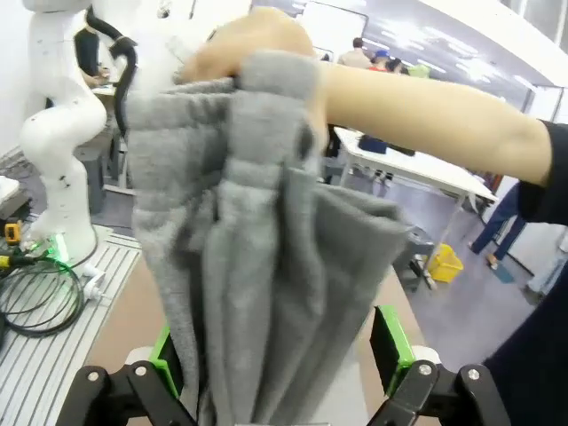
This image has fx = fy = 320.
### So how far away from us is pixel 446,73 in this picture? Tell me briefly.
Pixel 446,73 appears at a camera distance of 5.051 metres.

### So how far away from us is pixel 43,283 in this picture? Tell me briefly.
Pixel 43,283 appears at a camera distance of 0.609 metres.

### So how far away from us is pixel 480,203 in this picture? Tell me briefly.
Pixel 480,203 appears at a camera distance of 4.173 metres.

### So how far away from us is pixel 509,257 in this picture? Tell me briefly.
Pixel 509,257 appears at a camera distance of 3.189 metres.

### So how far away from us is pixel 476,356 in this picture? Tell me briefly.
Pixel 476,356 appears at a camera distance of 1.721 metres.

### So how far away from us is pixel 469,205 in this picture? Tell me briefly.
Pixel 469,205 appears at a camera distance of 4.457 metres.

